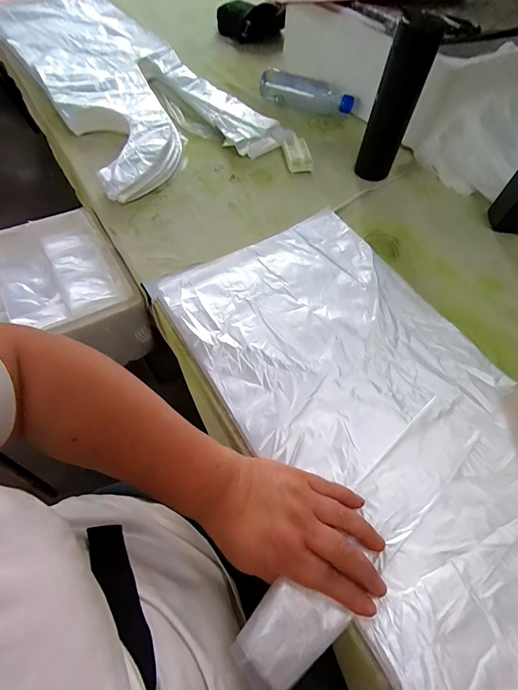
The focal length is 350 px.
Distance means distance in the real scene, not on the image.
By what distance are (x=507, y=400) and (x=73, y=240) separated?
692mm

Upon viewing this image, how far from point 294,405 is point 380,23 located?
2.326 ft

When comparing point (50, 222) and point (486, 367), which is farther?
point (50, 222)

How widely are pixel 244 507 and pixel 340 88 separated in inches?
32.11

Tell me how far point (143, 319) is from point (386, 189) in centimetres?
48.3

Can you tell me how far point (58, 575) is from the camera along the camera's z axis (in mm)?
206

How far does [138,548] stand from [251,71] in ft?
3.699

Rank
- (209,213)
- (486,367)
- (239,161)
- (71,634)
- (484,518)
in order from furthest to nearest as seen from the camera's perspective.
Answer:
(239,161)
(209,213)
(486,367)
(484,518)
(71,634)

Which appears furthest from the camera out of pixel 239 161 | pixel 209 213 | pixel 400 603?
pixel 239 161

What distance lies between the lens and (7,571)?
7.25 inches

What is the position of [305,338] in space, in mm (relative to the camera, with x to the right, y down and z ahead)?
(58, -9, 435)

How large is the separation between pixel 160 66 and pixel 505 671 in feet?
3.656

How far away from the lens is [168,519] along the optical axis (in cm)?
40.5

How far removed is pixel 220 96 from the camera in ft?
2.320

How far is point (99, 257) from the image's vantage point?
1.955 ft

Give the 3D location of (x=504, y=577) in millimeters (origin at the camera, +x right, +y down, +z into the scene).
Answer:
(217, 205, 317)

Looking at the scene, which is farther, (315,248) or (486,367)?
(315,248)

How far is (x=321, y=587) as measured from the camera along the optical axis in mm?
286

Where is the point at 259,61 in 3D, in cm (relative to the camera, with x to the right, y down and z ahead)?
(0.0, -78.0, 93.0)

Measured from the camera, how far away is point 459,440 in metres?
0.376

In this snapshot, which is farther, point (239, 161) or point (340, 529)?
point (239, 161)

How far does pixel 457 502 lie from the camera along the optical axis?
1.136 feet

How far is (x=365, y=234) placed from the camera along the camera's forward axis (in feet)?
1.813
